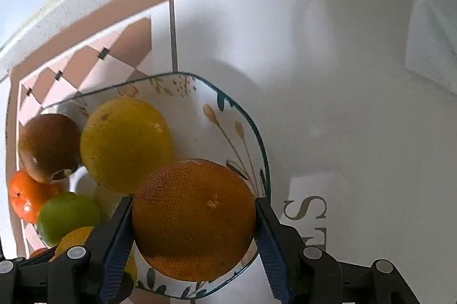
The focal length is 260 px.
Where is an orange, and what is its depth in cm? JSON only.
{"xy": [194, 211], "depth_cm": 8.8}
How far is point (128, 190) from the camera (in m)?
0.157
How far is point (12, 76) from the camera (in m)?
0.358
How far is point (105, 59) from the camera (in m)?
0.244
